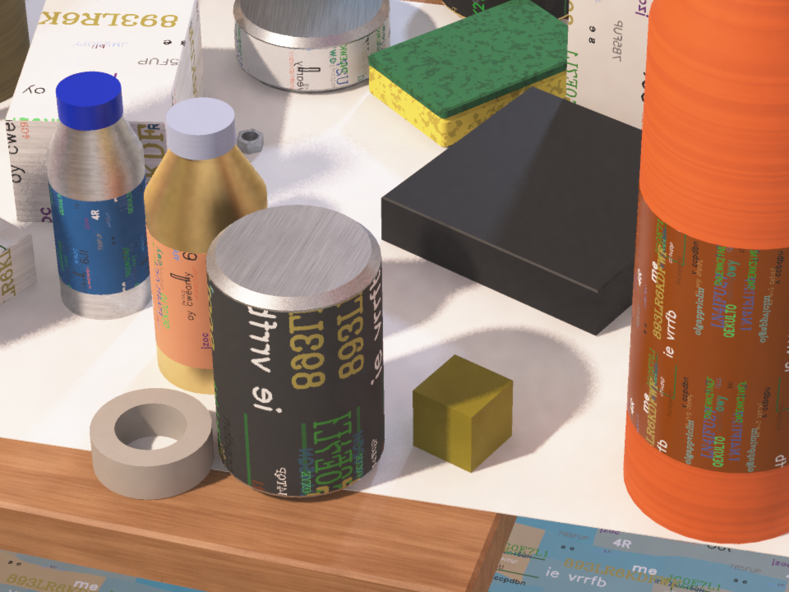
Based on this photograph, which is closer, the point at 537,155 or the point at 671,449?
the point at 671,449

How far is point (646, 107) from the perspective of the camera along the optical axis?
1.014 m

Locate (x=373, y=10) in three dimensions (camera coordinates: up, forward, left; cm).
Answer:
(15.3, 138.8, 1.1)

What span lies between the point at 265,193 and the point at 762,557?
1171 mm

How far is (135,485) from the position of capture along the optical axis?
44.20 inches

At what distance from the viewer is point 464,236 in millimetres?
1238

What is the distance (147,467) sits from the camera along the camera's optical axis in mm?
1116

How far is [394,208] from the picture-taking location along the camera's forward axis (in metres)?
1.261

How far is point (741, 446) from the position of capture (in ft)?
3.501

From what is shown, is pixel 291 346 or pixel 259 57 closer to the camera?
pixel 291 346

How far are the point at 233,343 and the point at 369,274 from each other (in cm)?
6.4

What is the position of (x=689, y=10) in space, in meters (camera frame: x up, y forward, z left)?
(0.107, 0.971, -0.111)

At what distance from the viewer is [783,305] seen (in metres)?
1.025

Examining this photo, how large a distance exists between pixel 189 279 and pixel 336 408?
0.326 feet

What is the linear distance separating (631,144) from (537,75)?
0.084 metres

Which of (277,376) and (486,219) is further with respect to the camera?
(486,219)

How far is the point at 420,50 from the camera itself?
1.375 metres
